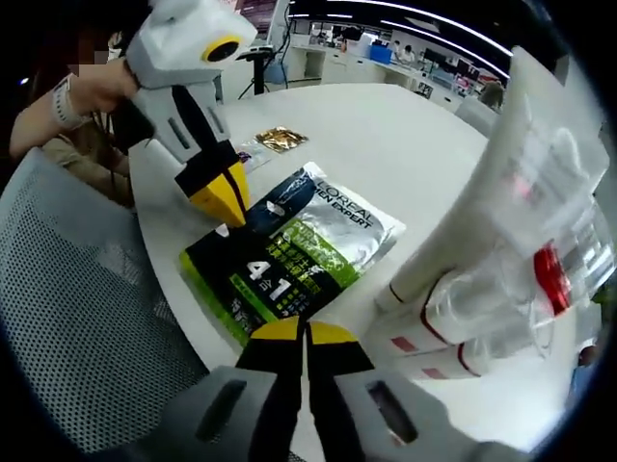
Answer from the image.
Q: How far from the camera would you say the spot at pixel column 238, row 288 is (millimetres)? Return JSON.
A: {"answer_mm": 132}
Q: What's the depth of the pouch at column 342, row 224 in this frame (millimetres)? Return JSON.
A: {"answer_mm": 164}
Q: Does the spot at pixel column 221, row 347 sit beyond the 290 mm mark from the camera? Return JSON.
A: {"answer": false}
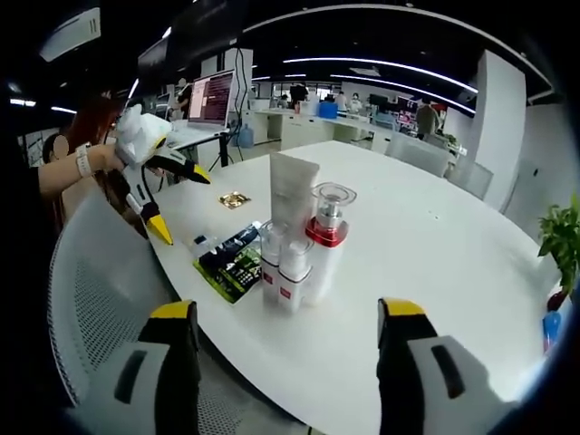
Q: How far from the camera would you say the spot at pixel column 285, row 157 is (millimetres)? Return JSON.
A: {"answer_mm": 184}
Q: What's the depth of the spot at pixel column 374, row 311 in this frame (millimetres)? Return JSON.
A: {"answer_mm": 233}
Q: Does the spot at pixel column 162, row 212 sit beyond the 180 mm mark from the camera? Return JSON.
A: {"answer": true}
